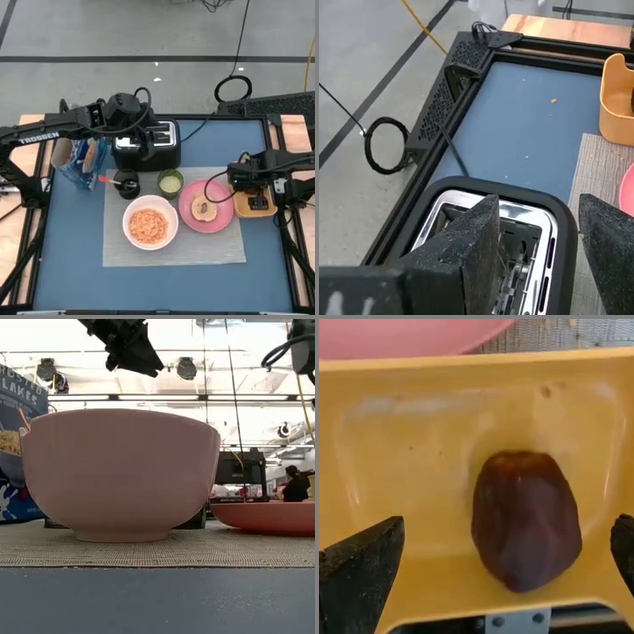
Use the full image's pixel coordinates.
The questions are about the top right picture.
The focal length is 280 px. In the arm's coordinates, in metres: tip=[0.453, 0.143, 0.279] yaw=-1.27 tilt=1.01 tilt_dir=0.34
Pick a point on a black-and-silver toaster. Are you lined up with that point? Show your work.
Black-and-silver toaster: at (563, 238)
Going straight down, the gripper lands at: (545, 278)
Error right in the picture ≈ 0.015 m
Error up in the picture ≈ 0.027 m
Picture right, in the arm's axes = (cos(yaw), sin(yaw)) = (cos(-1.27), sin(-1.27)) = (0.296, -0.955)
Picture up, in the arm's axes = (-sin(yaw), cos(yaw)) = (0.955, 0.296)
Move = error right × picture right + error up × picture up = 0.015 × (0.296, -0.955) + 0.027 × (0.955, 0.296) = (0.030, -0.006) m
Goal = tip + move = (0.453, 0.143) + (0.030, -0.006) = (0.483, 0.137) m
Distance to move = √(0.030² + (-0.006)²) = 0.031 m
Lined up (within 0.02 m)? 0.031 ≥ 0.02, so no
